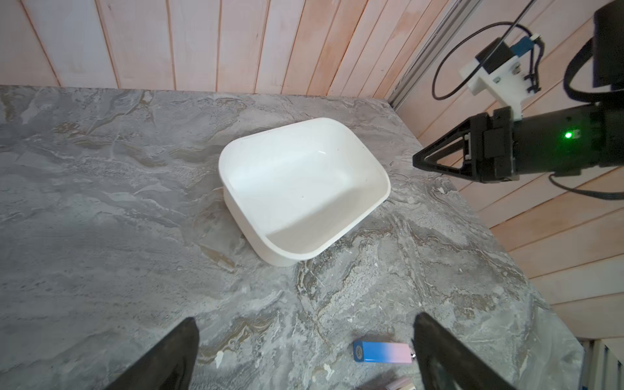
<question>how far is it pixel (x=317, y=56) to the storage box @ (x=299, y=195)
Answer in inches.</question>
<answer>Approximately 11.8 in.</answer>
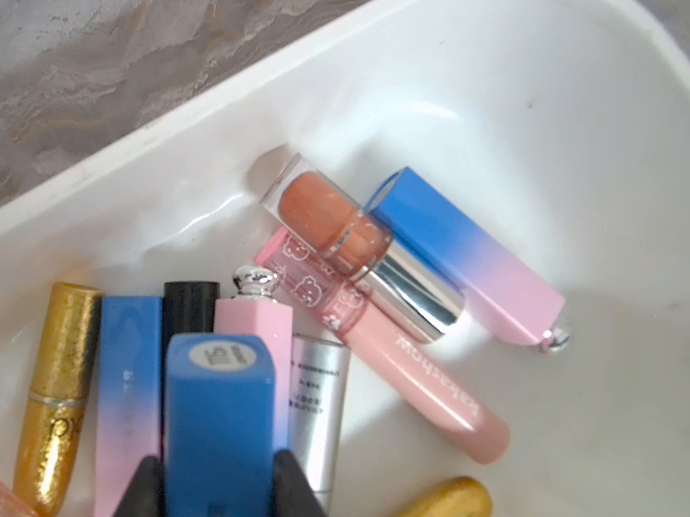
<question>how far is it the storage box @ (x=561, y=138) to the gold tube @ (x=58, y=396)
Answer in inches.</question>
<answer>Approximately 7.3 in.</answer>
